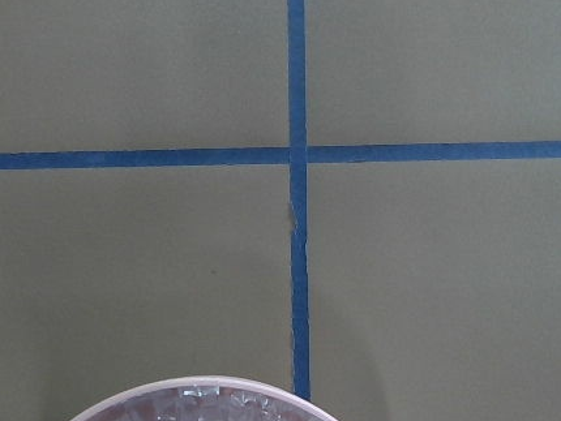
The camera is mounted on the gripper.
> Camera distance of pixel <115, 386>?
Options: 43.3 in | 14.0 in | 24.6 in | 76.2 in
14.0 in
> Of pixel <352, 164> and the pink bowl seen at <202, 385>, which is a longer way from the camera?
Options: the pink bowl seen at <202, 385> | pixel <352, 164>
pixel <352, 164>
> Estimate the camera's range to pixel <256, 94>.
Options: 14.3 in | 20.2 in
14.3 in
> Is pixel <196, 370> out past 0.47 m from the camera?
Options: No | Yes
No
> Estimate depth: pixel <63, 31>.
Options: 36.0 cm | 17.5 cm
36.0 cm
